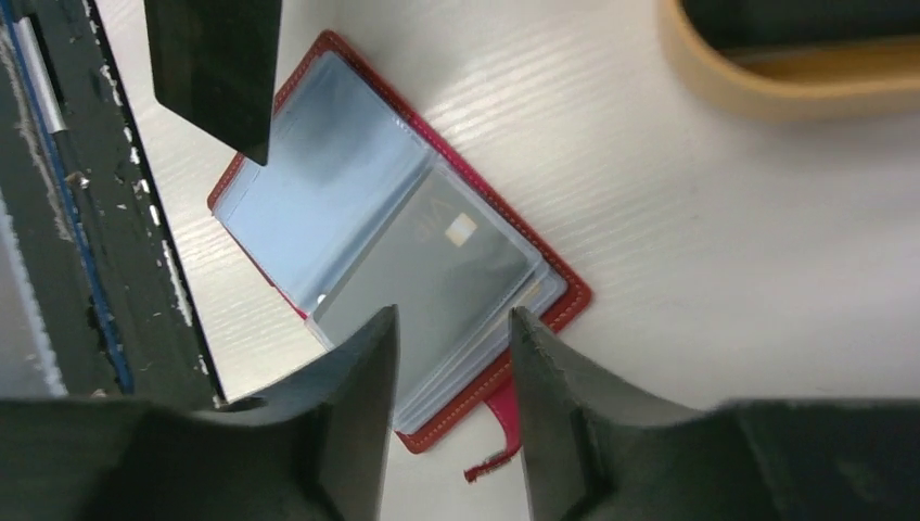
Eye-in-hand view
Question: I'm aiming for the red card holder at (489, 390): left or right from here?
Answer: Right

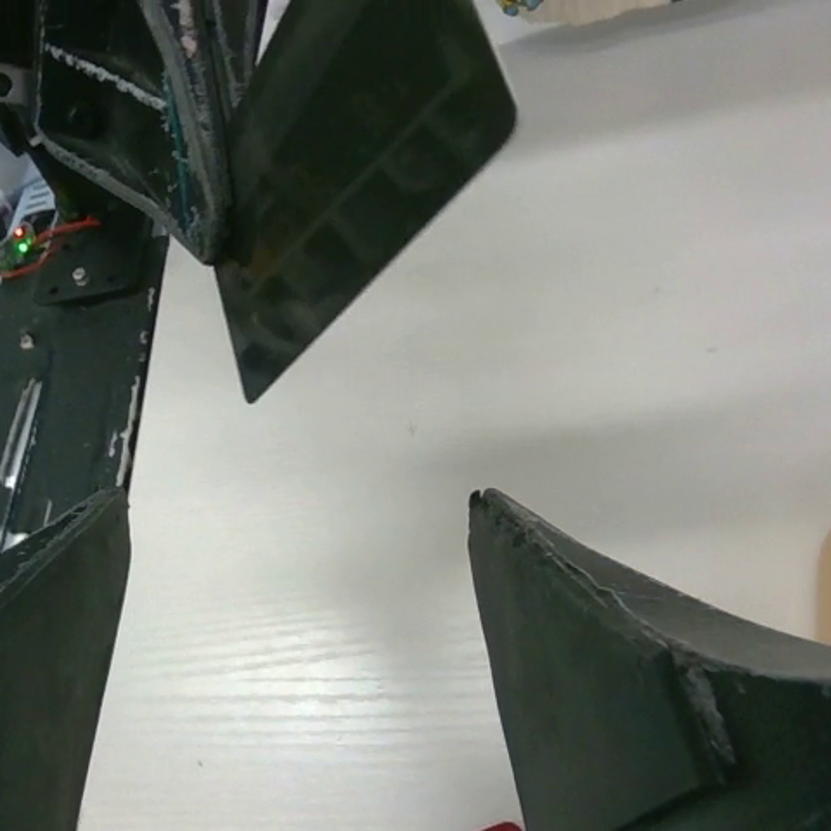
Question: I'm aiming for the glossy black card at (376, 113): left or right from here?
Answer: Right

